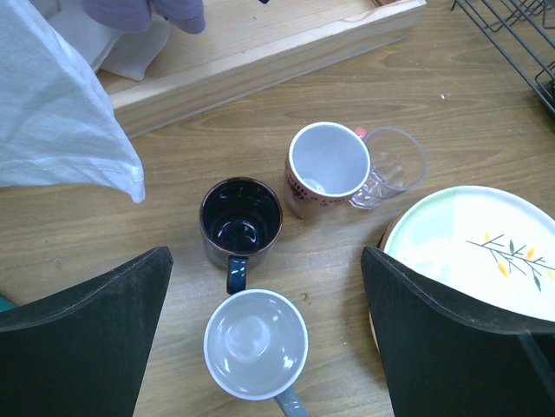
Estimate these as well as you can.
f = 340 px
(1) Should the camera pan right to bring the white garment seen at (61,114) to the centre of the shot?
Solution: No.
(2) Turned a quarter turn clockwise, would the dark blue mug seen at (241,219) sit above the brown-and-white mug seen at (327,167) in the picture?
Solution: Yes.
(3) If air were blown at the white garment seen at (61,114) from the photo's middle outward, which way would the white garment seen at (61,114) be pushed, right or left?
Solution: Left.
